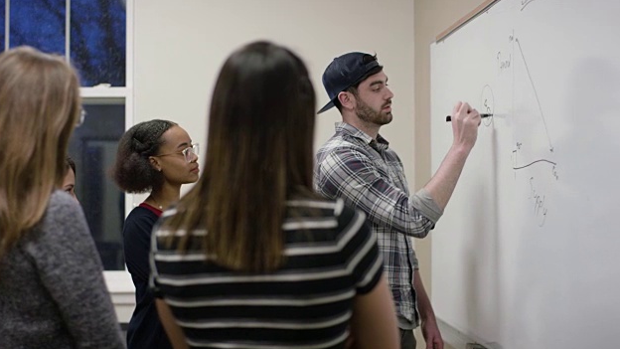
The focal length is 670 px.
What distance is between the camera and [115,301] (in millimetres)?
3344

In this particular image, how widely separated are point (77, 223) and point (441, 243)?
184cm

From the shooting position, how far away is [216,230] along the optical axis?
999 millimetres

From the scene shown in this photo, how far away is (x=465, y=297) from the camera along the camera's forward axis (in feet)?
7.61

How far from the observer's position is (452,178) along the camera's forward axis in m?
1.93

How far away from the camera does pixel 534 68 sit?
175 centimetres

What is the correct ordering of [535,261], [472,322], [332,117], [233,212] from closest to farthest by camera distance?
[233,212] < [535,261] < [472,322] < [332,117]

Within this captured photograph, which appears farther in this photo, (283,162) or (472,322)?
(472,322)

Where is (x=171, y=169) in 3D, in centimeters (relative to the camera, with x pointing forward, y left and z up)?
(198, 41, 1)

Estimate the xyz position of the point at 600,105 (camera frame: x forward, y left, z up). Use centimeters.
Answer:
(143, -62, 15)

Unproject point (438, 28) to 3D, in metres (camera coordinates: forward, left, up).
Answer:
(2.92, -0.56, 0.64)

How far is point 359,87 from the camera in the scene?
7.11 feet

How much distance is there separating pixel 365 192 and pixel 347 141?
219 mm

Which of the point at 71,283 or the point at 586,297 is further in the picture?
the point at 586,297

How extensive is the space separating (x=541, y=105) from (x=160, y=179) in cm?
108

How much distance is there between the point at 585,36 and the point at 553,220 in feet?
1.44

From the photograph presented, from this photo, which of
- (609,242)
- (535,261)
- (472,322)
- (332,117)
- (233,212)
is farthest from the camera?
(332,117)

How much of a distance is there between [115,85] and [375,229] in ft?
7.02

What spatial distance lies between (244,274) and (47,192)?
0.35 m

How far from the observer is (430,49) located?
9.67ft

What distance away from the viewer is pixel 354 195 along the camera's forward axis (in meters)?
1.94

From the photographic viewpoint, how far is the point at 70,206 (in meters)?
1.06
